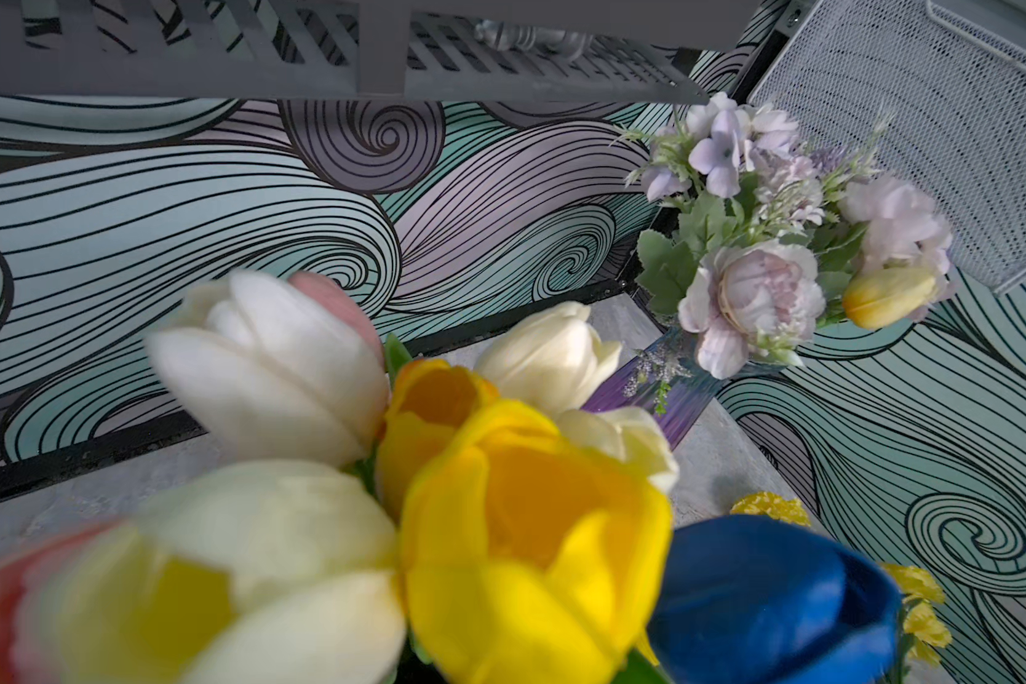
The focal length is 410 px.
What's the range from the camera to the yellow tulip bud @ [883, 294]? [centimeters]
26.1cm
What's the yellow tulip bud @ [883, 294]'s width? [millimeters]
31mm
